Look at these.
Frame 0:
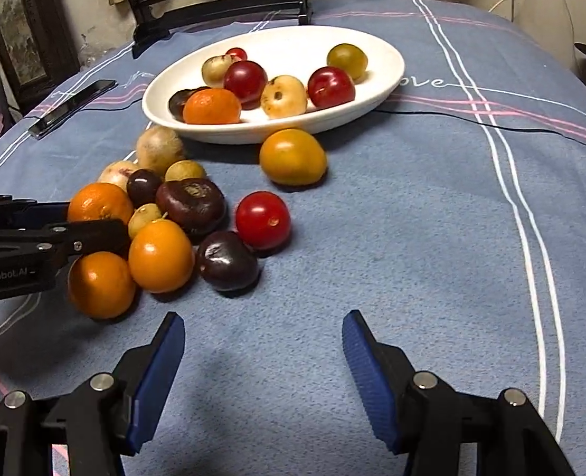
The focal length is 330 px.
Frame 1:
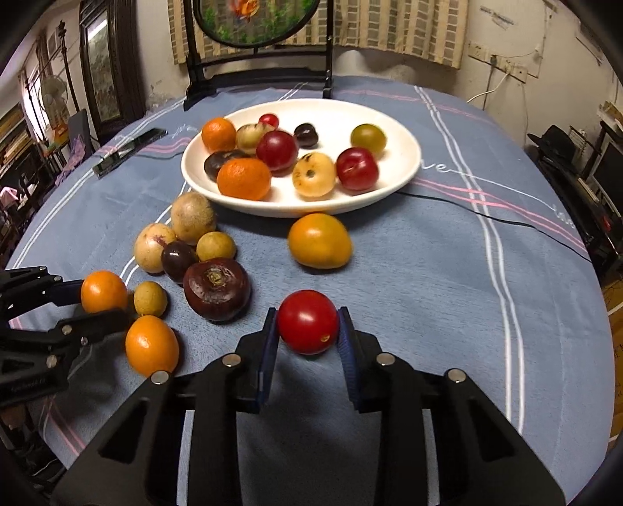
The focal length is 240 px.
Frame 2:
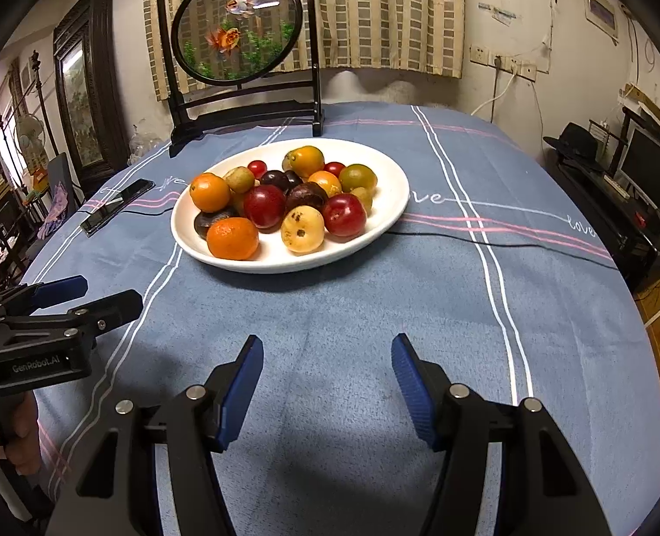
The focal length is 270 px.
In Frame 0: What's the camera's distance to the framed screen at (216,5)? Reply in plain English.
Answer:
Its depth is about 50.3 centimeters.
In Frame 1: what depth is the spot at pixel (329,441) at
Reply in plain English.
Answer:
Depth: 9.6 centimeters.
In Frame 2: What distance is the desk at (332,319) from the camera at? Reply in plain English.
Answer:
It's about 18.7 centimeters away.
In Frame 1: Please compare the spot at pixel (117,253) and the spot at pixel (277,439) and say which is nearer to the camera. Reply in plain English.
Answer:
Going with the spot at pixel (277,439).
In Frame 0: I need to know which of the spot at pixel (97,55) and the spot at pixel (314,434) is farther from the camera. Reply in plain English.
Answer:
The farther one is the spot at pixel (97,55).
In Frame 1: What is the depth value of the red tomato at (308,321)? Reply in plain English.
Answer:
Estimated at 10.1 centimeters.
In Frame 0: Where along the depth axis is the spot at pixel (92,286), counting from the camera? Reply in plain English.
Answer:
Around 14.1 centimeters.
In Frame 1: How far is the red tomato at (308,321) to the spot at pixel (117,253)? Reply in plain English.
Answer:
That's roughly 20.1 centimeters.
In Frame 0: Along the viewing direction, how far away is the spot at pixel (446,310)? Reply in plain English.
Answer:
It's 13.9 centimeters away.
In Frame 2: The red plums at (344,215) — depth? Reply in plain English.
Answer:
I'd estimate 21.5 centimeters.
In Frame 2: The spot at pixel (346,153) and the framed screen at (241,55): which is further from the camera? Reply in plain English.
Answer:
Looks like the framed screen at (241,55).
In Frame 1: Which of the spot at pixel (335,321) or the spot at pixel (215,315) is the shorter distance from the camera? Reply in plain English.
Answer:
The spot at pixel (335,321) is the nearer one.
